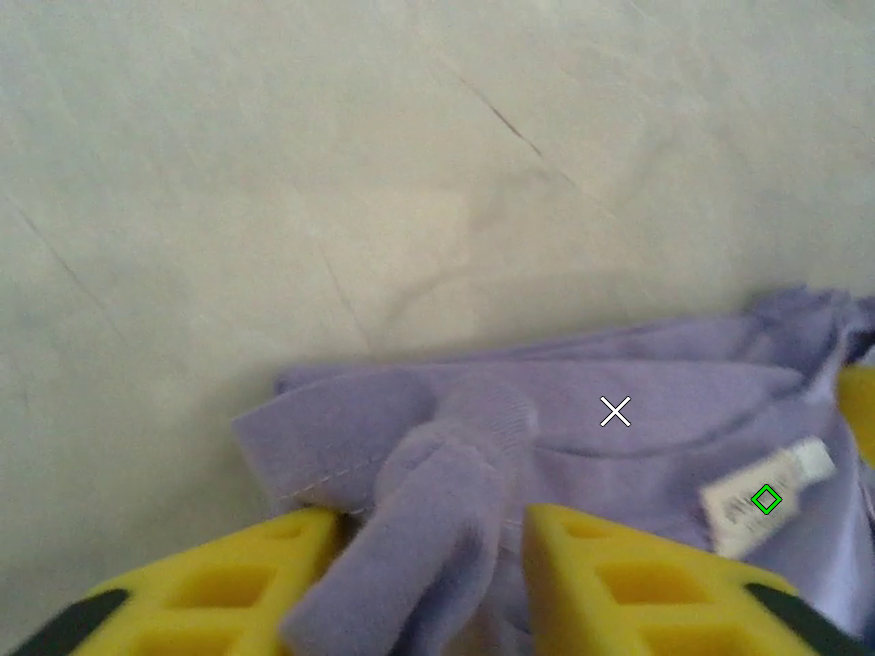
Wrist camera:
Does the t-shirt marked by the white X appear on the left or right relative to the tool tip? right
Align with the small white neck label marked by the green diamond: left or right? right
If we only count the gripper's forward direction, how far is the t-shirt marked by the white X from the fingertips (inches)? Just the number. 1.6
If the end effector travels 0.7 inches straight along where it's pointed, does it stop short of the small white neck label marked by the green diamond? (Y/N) Y
